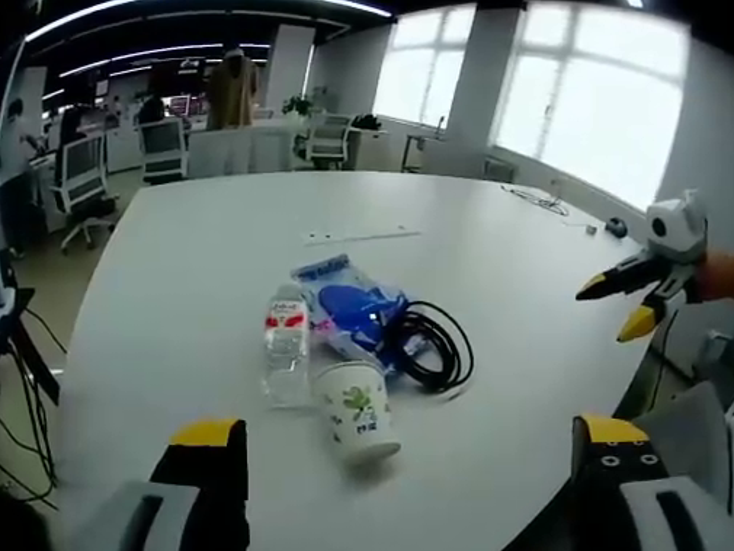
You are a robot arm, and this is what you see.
From the lens, the point at (481, 252) is about 0.70 m away.
From the lens, the point at (557, 128) is about 2.12 m away.
From the lens, the point at (593, 165) is about 1.91 m away.
From the lens, the point at (528, 201) is about 1.41 m away.
